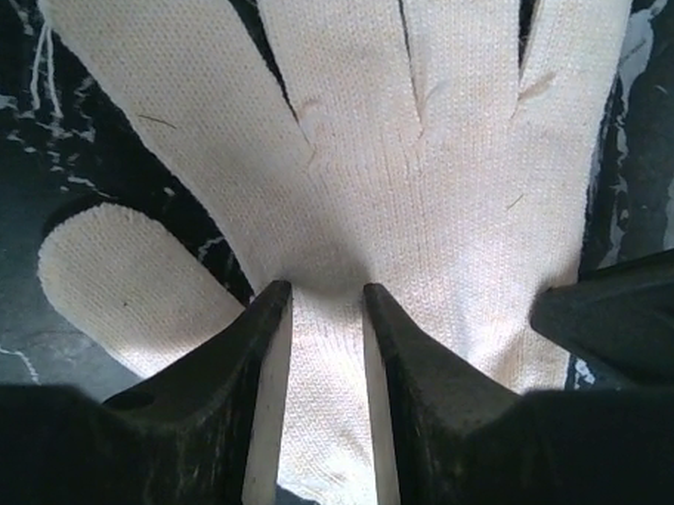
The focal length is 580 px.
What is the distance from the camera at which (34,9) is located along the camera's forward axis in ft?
0.355

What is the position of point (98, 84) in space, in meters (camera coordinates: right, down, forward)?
(-0.050, -0.035, 0.117)

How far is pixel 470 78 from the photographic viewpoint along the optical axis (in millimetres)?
137

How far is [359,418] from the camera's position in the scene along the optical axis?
174 millimetres

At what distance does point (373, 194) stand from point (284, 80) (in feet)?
0.117

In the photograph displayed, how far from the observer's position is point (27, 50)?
0.111 metres

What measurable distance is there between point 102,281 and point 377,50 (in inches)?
3.25

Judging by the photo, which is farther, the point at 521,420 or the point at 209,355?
the point at 209,355

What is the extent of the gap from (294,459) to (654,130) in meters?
0.143

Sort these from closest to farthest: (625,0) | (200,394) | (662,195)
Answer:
(200,394), (625,0), (662,195)

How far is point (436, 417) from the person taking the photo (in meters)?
0.066

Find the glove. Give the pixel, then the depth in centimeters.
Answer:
(414, 114), 13.7 centimeters

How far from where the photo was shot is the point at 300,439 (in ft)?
0.559

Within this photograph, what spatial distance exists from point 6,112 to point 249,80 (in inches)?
1.97

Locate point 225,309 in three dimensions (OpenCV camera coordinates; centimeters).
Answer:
(-2.8, 1.4, 14.7)

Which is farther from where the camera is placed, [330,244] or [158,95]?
[330,244]

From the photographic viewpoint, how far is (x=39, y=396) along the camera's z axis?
0.113 ft

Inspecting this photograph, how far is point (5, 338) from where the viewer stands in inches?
5.36
